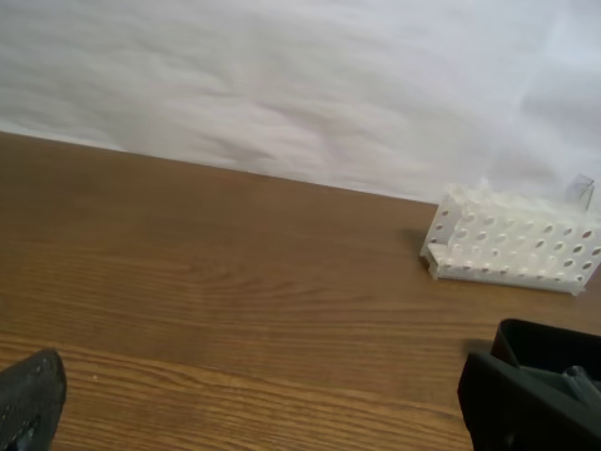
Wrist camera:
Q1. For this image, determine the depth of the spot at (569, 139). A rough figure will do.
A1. Around 61 cm

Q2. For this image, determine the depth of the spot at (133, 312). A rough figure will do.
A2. Around 34 cm

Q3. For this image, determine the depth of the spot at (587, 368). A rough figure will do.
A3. Around 37 cm

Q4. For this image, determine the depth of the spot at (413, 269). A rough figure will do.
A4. Around 48 cm

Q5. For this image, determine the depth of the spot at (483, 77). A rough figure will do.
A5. Around 57 cm

